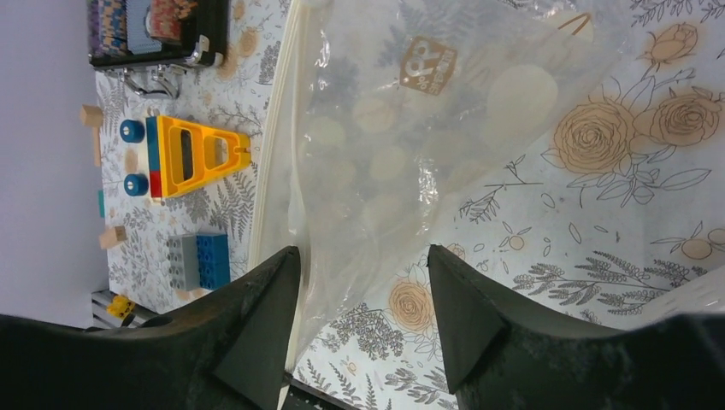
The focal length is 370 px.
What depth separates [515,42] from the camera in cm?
22.7

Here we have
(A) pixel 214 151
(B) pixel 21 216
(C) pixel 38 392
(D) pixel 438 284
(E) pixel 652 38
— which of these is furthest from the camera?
(B) pixel 21 216

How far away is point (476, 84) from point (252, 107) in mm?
244

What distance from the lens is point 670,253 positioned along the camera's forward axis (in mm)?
195

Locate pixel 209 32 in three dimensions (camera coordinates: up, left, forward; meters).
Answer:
(0.184, 0.162, 0.381)

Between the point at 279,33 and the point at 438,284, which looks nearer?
the point at 438,284

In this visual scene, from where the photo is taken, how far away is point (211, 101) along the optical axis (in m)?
0.429

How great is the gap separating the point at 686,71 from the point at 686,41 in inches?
0.58

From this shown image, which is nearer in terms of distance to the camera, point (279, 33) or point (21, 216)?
point (279, 33)

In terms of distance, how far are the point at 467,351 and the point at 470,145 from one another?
6.84 inches

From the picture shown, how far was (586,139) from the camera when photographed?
0.214 m

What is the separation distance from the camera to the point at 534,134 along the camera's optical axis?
0.230 m

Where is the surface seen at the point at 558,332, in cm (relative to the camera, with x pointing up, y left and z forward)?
(-2.1, -3.2, 6.2)

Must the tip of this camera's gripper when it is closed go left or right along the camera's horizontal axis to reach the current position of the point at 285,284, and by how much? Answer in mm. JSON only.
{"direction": "left", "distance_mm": 26}

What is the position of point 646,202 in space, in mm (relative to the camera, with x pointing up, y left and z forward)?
(4, -153, 200)

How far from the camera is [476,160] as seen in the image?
246mm

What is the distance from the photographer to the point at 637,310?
20.6 centimetres

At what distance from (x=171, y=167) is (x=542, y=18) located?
397 millimetres

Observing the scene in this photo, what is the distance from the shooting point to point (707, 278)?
0.181 m

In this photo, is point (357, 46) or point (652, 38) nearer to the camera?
point (652, 38)

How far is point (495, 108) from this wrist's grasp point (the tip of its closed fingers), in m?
0.144

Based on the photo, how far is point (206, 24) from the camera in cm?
37.8

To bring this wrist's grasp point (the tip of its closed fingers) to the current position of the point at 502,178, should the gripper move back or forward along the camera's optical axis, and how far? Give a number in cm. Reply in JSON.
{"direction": "forward", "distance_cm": 9.5}

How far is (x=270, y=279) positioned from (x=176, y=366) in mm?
51

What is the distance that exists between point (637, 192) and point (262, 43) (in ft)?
1.125

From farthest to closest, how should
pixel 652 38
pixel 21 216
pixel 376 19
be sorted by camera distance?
1. pixel 21 216
2. pixel 376 19
3. pixel 652 38

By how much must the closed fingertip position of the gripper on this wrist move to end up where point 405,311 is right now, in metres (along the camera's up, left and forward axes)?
(-0.064, -0.032, 0.147)
